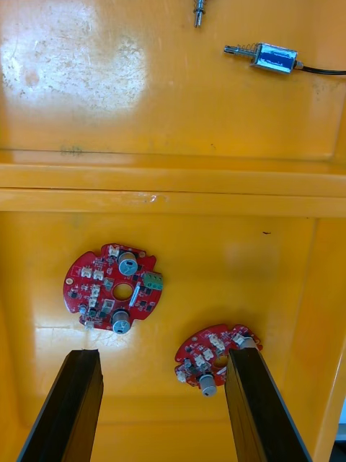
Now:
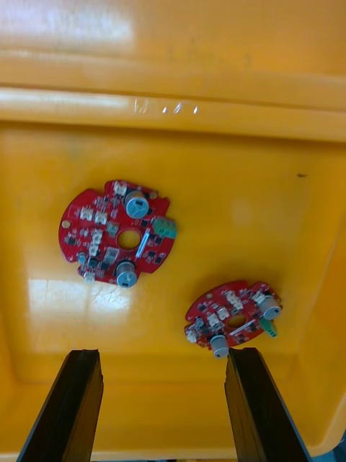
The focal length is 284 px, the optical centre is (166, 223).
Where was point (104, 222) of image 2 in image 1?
[101, 278]
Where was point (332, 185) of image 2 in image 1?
[293, 240]
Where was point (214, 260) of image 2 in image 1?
[198, 307]
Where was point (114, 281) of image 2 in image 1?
[111, 328]
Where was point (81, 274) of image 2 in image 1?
[82, 323]
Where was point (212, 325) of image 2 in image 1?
[199, 366]
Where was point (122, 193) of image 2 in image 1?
[116, 255]
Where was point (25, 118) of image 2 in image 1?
[39, 210]
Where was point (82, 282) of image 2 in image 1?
[83, 329]
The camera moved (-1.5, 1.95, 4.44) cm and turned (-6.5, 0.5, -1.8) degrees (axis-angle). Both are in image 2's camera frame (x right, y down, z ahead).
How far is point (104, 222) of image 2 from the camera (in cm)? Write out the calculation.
Same point in image 1: (101, 278)
Lens distortion: small
Corrected for the turn = (101, 278) rotated by (6.5, -0.5, 1.8) degrees = (98, 243)
Disparity in y = 243 − 222 = 21 px
Pixels from centre = 243 − 223 = 20 px
Depth = (focal length × move down − pixels from centre × move ahead) / disparity = (284 × 1.95 − 20 × 4.44) / 21 = (553.8 − 88.8) / 21 = 465 / 21 = 22.1 cm
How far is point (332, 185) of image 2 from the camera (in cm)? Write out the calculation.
Same point in image 1: (293, 240)
Lens distortion: small
Corrected for the turn = (293, 240) rotated by (6.5, -0.5, 1.8) degrees = (290, 212)
Disparity in x = 290 − 332 = -42 px
Pixels from centre = 290 − 166 = 124 px
Depth = (focal length × move right − pixels from centre × move ahead) / disparity = (284 × (-1.5) − 124 × 4.44) / (-42) = (-426 − 550.56) / (-42) = -976.56 / (-42) = 23.3 cm
